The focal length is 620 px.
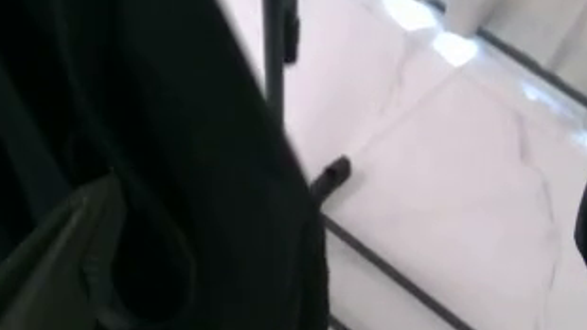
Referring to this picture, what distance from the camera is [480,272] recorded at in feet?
3.663

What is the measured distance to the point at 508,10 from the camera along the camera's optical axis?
1378mm

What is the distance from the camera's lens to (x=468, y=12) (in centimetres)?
138.9

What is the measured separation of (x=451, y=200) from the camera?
120.6 cm

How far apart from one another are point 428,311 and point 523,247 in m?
0.235

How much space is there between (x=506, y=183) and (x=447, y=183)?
0.393 ft

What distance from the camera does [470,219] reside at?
1.181 metres

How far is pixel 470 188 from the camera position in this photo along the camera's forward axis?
1.221 meters

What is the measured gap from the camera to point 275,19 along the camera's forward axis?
2.331ft

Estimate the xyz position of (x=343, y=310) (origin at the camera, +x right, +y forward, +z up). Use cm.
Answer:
(8.8, 106.9, -25.6)

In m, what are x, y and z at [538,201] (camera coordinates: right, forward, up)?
(0.486, 1.204, -0.074)

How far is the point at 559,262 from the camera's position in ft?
3.708

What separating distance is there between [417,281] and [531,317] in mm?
209

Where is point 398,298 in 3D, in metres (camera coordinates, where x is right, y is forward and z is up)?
(0.188, 1.084, -0.240)

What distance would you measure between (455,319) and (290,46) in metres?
0.589

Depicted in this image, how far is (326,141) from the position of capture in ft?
4.218
